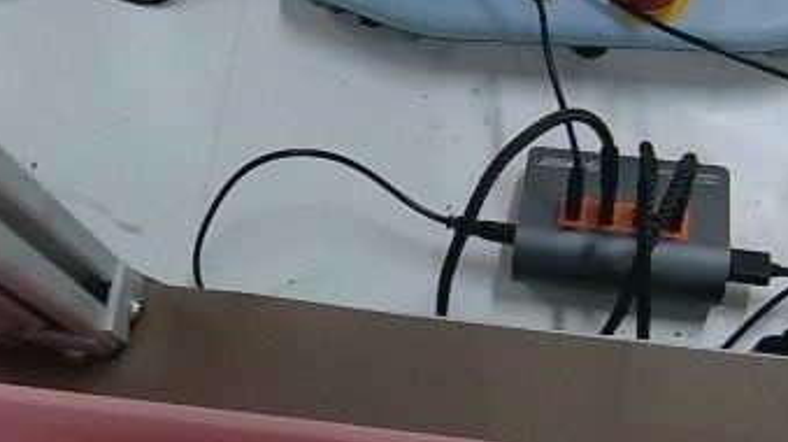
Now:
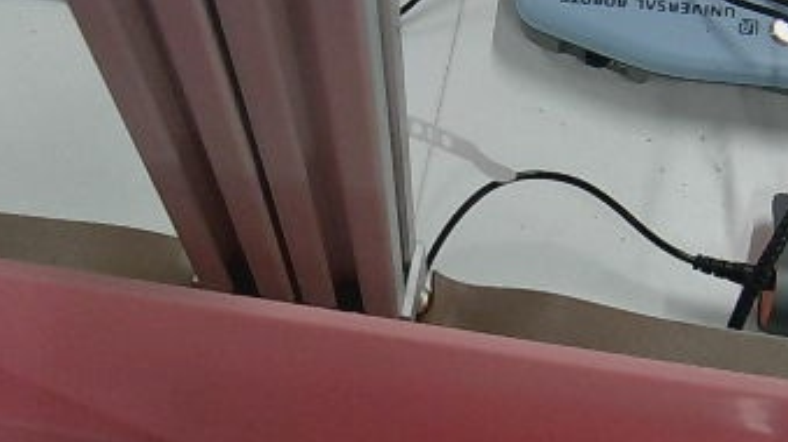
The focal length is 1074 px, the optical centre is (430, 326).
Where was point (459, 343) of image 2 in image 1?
[64, 402]
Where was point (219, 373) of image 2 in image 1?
out of view
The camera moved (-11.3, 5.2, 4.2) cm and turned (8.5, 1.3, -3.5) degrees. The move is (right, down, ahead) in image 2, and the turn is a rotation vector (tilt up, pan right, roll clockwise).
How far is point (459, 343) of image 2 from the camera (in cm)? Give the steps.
In image 1: (64, 402)
Lens distortion: small
With the camera's turn undone = (64, 402) rotated by (-8.5, -1.3, 3.5) degrees = (20, 542)
Disparity in x = 20 − 459 = -439 px
Pixels from centre = 20 − 430 = -410 px
Depth = (focal length × move right − pixels from centre × move ahead) ÷ disparity = (1074 × (-11.3) − (-410) × 4.2) ÷ (-439) = (-12136.2 − (-1722)) ÷ (-439) = -10414.2 ÷ (-439) = 23.7 cm
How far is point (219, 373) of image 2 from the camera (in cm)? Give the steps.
In image 1: out of view, so can't triangulate
Depth by eye ≈ 27.5 cm
